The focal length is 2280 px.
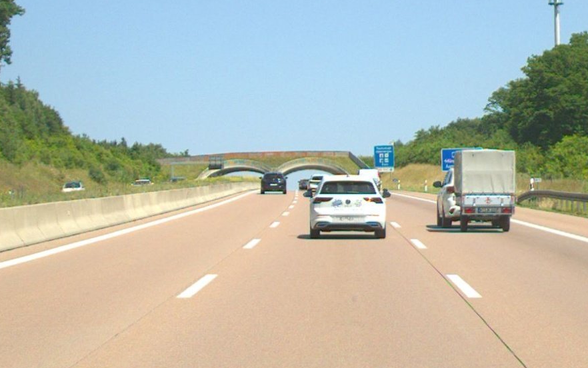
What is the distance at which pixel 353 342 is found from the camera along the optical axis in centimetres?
2009

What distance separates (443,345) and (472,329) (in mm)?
1962

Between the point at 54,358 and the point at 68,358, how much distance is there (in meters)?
0.13

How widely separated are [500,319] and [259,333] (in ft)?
10.6

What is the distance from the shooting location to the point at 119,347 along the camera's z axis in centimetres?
1933

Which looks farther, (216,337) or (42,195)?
(42,195)

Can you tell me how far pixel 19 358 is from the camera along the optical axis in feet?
60.9

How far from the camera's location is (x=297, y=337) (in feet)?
66.8

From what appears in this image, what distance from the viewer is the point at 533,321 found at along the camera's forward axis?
2258cm

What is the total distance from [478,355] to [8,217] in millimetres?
25529

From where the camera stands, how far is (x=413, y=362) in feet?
58.7

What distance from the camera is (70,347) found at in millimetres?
19250

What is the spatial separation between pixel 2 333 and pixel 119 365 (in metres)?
3.80

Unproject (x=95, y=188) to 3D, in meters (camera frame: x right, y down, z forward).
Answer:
(-5.32, 0.12, 61.27)

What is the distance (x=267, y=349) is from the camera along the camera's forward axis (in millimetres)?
19325

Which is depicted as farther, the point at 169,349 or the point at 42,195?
the point at 42,195

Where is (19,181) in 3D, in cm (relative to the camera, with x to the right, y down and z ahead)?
(-641, -6, 5370)

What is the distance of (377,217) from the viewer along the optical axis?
4968 cm

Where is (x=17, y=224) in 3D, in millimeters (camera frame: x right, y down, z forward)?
(-5334, 779, 44342)

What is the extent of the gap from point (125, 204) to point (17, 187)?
15568 millimetres
